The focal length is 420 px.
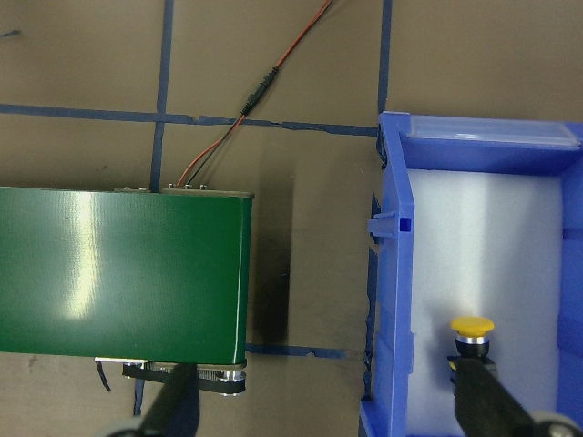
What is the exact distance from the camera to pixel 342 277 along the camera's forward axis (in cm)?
44.8

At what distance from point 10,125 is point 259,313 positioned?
339mm

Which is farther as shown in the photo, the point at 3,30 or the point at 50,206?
the point at 3,30

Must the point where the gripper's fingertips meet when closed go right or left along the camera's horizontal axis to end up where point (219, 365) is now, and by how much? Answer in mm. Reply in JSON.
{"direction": "left", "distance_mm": 78}

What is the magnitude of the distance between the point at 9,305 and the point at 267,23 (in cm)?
37.8

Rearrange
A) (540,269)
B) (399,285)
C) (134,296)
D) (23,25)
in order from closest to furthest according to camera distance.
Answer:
(399,285), (134,296), (540,269), (23,25)

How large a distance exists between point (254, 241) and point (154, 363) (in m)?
0.152

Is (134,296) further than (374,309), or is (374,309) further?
(374,309)

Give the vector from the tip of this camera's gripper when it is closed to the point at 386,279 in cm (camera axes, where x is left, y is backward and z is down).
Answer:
(-7.3, -22.7, -0.2)

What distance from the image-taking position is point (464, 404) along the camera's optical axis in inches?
5.45

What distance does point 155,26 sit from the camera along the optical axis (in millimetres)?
461

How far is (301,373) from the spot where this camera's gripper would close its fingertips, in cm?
30.5

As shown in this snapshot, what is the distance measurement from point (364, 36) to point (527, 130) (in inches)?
7.58

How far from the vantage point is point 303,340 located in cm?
44.7

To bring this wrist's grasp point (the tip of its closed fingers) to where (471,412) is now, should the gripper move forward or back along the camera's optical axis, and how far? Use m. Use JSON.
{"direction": "back", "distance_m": 0.028}

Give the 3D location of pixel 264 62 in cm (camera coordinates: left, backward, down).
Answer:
(3.1, -45.8, -16.9)

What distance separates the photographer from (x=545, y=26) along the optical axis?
455 millimetres

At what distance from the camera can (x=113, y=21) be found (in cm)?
46.2

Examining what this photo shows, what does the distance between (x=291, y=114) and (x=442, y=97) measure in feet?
0.534

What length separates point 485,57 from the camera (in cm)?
45.5

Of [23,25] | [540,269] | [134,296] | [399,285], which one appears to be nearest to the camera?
[399,285]

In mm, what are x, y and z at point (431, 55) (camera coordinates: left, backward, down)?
(-148, -455, -176)

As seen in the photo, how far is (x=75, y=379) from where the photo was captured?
1.480 ft

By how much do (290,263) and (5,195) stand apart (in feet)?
0.902

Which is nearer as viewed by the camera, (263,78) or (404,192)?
(404,192)

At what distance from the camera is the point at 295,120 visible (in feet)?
1.494

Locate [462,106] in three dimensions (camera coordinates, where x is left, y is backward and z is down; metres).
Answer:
(-0.181, -0.453, -0.119)
